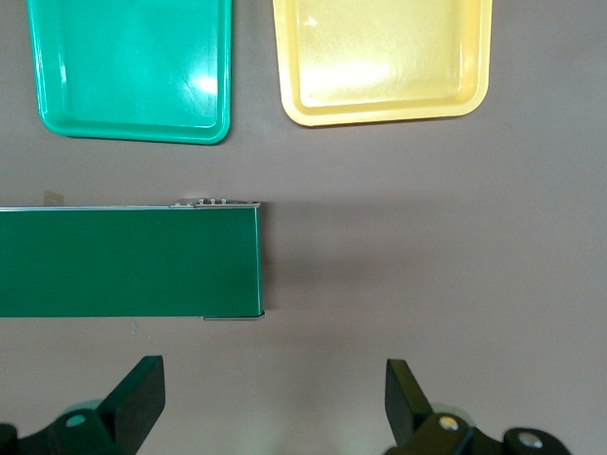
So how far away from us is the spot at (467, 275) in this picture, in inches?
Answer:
~22 inches
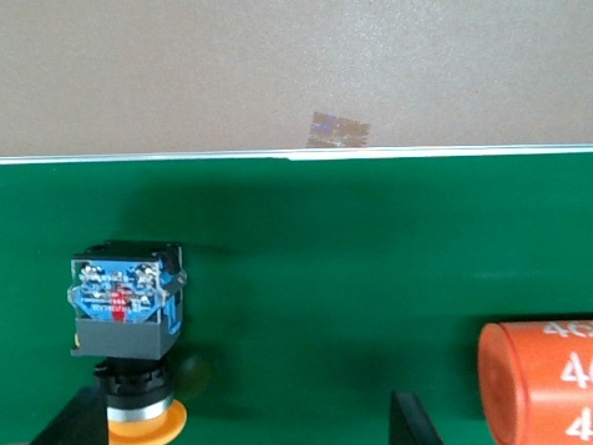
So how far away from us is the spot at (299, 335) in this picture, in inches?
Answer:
~8 inches
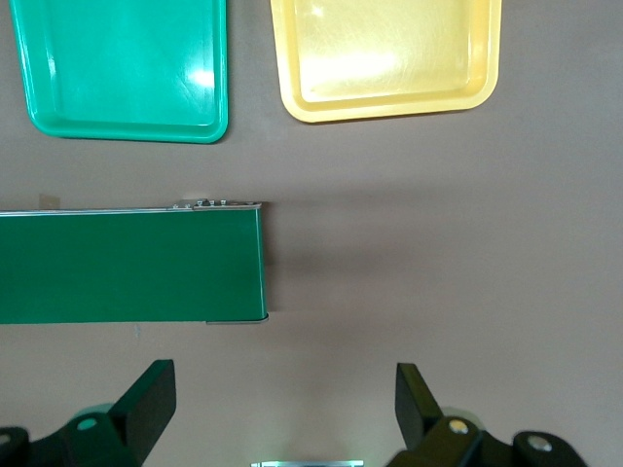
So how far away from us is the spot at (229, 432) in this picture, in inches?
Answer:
~25 inches
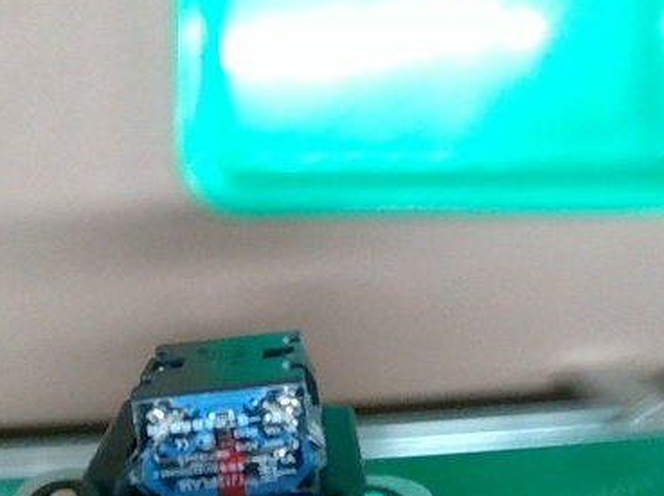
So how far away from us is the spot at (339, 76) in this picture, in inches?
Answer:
~13 inches
